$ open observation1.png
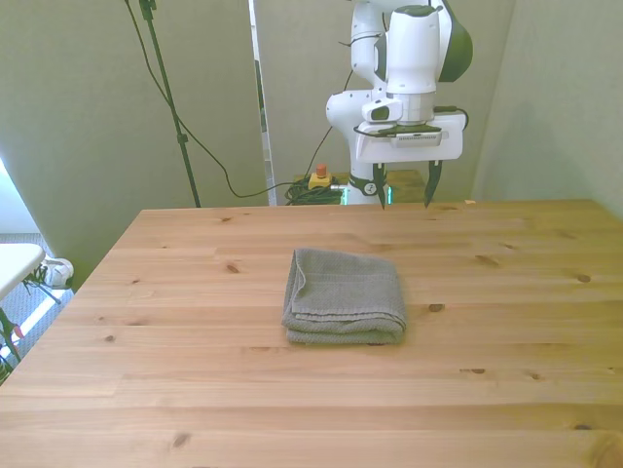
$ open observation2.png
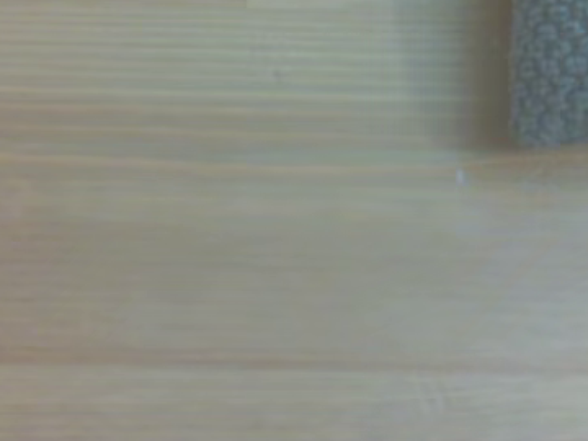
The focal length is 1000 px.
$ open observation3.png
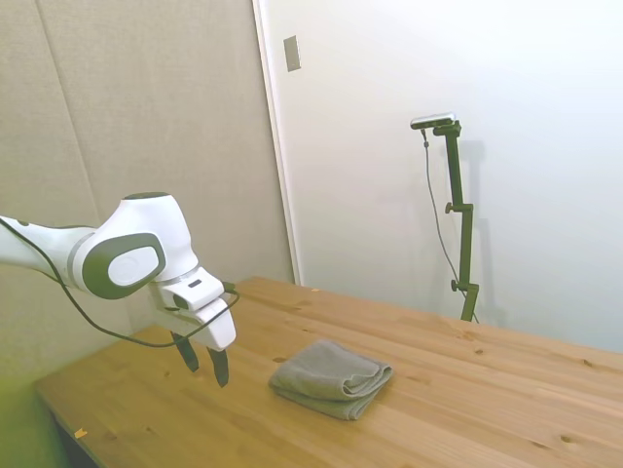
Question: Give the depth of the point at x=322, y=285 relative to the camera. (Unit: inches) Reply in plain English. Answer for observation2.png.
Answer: The point at x=322, y=285 appears at a camera distance of 10 in.

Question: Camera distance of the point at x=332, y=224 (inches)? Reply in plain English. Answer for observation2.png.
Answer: The camera sees the point at x=332, y=224 at a depth of 10 in.

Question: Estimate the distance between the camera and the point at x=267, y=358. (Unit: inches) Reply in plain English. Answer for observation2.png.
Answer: The range from the camera to the point at x=267, y=358 is 10 in.

